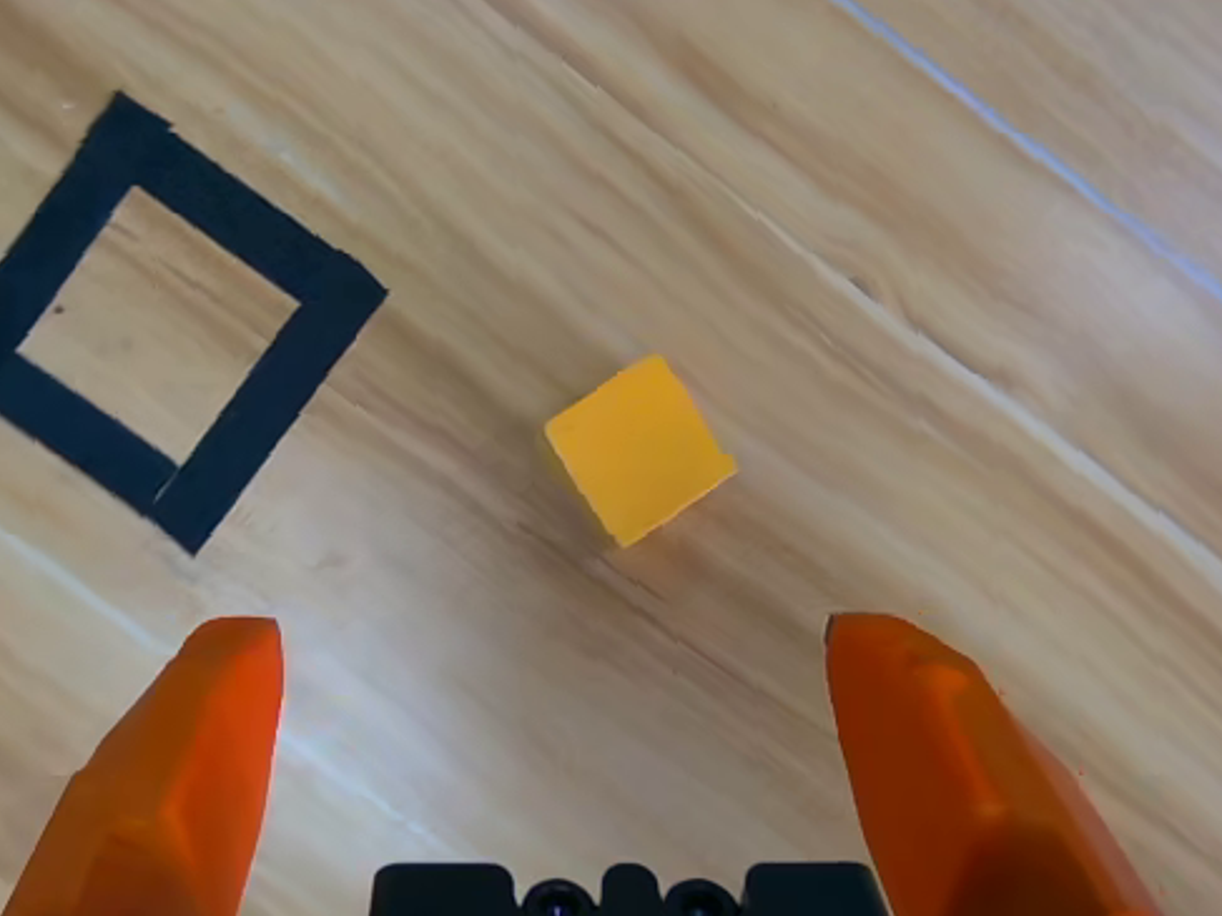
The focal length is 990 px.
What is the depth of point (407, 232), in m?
0.30
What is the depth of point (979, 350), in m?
0.30
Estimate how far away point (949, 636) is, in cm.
31.0
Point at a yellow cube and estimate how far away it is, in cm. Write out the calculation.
Location: (636, 447)
Edges: (598, 390), (680, 510)
Apparent span = √((680 − 598)² + (510 − 390)²) = 145 px
True span ≈ 3.9 cm
Depth = focal length × true span ÷ apparent span = 990 × 3.9 ÷ 145 = 26.6 cm
